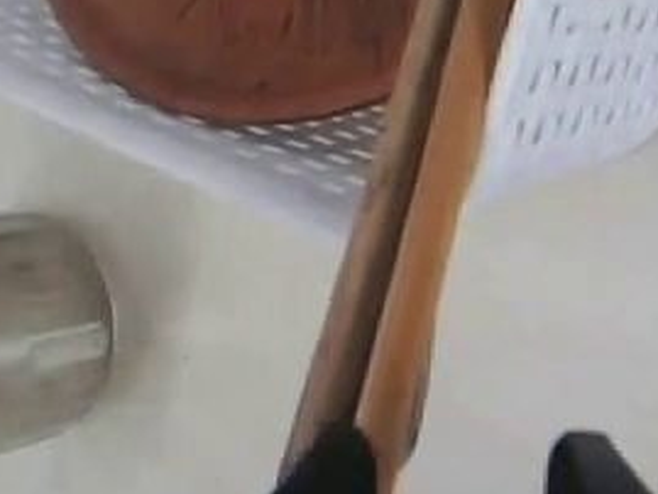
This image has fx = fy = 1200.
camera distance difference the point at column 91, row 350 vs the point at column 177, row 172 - 0.130 meters.
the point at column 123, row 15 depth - 0.245 meters.
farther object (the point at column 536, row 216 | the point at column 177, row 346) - The point at column 177, row 346.
